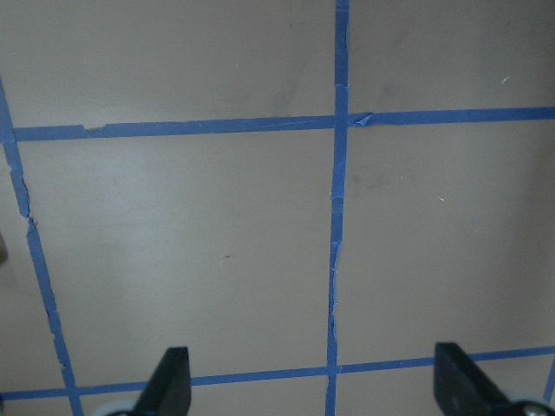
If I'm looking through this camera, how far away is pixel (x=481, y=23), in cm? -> 28.9 cm
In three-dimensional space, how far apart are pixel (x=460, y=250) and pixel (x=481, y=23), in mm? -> 182 mm
